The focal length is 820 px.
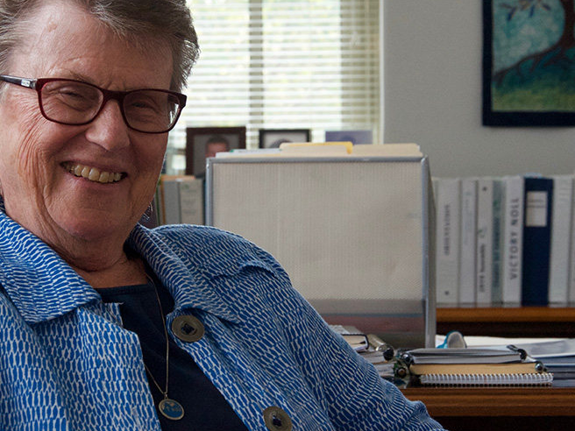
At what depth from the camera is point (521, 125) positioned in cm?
294

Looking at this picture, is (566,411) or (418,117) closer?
(566,411)

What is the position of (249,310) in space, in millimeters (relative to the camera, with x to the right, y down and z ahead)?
(-49, 121, 1038)

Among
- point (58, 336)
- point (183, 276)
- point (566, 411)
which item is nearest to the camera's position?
point (58, 336)

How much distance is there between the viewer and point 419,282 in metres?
1.51

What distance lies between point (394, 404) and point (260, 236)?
0.54m

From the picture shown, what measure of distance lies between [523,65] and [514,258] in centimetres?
75

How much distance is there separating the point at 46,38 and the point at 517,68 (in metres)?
2.31

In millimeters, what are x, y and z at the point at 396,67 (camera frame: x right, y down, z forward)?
(384, -522, 2930)

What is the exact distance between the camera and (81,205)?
3.06 feet

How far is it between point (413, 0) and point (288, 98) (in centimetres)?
59

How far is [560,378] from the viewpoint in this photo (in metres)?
1.35

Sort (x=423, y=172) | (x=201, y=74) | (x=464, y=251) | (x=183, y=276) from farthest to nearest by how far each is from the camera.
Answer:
(x=201, y=74)
(x=464, y=251)
(x=423, y=172)
(x=183, y=276)

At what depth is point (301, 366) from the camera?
1.06 metres

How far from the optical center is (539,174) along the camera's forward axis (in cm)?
270

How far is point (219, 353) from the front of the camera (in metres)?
0.95

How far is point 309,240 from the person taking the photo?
1540mm

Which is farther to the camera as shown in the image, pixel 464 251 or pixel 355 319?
pixel 464 251

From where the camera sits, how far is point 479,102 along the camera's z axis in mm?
2945

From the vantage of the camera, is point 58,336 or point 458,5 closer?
point 58,336

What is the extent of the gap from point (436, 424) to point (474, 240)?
1547 mm

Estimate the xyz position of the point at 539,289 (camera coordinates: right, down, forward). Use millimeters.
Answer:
(779, 230, 2599)

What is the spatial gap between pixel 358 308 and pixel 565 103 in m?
1.74
